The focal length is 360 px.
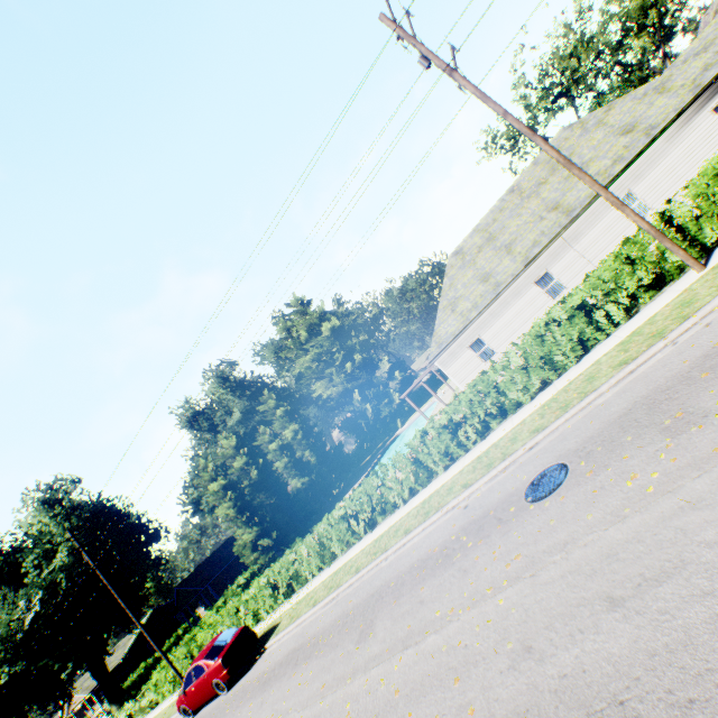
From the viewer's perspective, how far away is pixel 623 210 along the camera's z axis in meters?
9.81

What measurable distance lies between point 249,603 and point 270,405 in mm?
30717

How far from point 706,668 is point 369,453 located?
54829 mm

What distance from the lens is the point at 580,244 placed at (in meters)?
18.8

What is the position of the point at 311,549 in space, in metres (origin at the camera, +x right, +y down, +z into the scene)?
(-2.25, 8.98, 16.95)

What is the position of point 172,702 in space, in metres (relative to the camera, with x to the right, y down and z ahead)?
(-10.94, 20.14, 21.03)

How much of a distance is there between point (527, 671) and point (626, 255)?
38.5 feet

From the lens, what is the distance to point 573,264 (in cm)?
1908

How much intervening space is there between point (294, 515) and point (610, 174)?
123ft

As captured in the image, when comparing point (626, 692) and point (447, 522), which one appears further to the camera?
point (447, 522)

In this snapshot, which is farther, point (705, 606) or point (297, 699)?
point (297, 699)

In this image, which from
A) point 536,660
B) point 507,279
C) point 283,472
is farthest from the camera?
point 283,472

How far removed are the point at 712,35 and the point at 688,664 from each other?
2677 cm

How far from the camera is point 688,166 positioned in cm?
1677

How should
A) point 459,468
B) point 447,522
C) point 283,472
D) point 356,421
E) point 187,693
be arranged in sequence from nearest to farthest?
point 447,522
point 459,468
point 187,693
point 283,472
point 356,421

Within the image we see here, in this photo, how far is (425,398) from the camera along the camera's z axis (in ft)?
177

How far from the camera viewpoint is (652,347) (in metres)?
8.26

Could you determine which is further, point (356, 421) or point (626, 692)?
point (356, 421)

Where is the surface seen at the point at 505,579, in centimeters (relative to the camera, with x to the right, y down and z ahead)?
(247, 372, 606)

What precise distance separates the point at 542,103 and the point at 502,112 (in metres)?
42.9

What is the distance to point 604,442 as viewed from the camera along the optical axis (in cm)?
696

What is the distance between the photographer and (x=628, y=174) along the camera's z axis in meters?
17.6

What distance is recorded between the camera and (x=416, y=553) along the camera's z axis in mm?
9984
